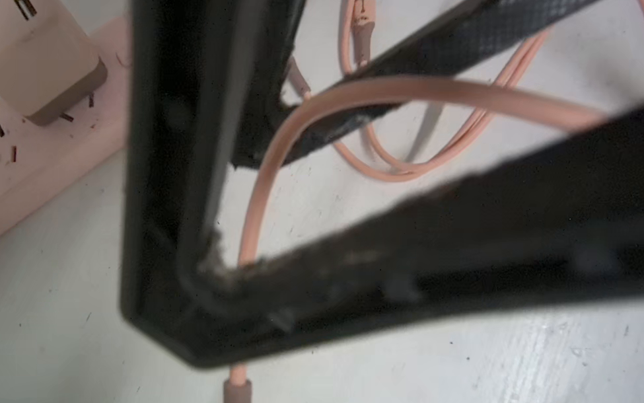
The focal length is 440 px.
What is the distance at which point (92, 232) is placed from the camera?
0.667ft

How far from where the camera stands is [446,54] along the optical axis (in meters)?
0.095

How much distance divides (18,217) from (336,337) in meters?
0.210

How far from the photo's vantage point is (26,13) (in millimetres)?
151

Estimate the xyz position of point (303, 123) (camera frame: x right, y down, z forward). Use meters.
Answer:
(-0.005, -0.016, 0.098)

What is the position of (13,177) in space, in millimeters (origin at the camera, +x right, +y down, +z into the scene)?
(-139, -10, 179)

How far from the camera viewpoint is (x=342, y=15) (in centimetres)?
24.1

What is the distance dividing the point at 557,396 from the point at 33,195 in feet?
0.807

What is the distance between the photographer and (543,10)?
91 millimetres

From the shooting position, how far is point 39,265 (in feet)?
0.646

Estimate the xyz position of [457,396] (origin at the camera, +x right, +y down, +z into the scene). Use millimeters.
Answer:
(55, 77, 199)

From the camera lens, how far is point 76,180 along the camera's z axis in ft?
0.684

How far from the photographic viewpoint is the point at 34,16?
14.9 centimetres

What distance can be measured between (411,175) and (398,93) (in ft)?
0.430

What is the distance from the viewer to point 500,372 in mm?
203
